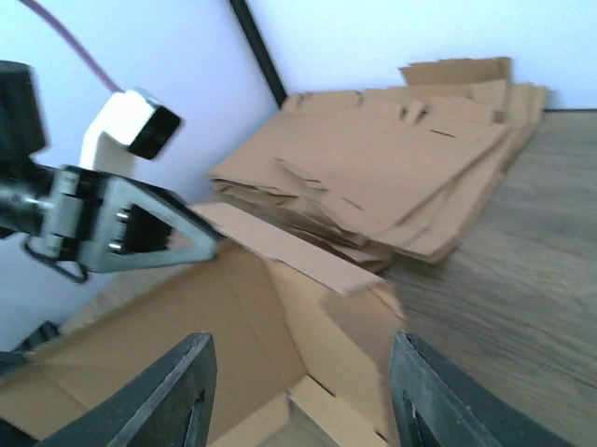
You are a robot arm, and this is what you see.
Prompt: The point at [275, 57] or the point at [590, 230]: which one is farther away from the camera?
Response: The point at [275, 57].

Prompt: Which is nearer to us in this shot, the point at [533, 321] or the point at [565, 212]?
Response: The point at [533, 321].

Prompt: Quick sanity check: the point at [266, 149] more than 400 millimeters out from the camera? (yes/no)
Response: Yes.

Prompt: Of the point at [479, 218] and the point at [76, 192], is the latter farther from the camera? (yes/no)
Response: No.

